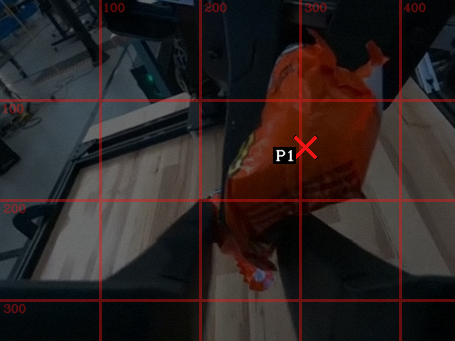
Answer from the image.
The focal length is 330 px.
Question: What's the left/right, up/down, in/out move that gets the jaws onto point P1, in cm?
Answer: It's 0.8 centimeters to the right, 3.5 centimeters up and 3.3 centimeters back.

